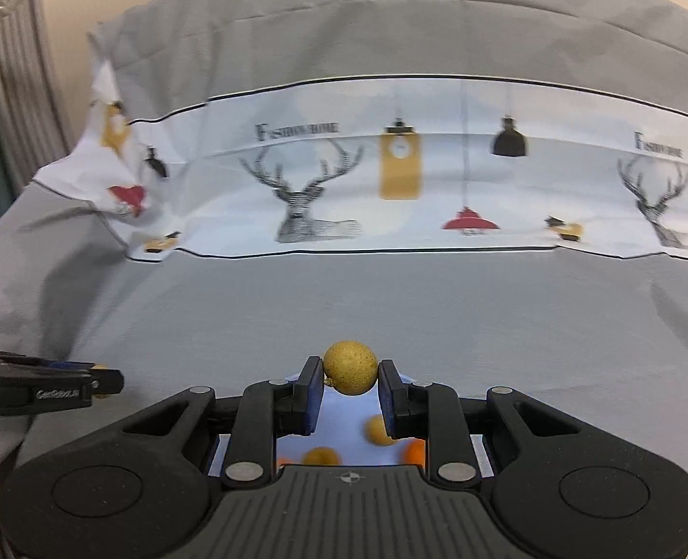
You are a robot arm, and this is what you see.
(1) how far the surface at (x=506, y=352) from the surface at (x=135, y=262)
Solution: 52.8 cm
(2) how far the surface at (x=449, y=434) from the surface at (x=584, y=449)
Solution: 3.0 cm
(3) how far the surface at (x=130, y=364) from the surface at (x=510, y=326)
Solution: 42.2 cm
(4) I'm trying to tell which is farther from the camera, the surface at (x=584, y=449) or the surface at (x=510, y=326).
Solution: the surface at (x=510, y=326)
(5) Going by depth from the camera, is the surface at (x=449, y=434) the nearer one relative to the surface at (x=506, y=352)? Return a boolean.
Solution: true
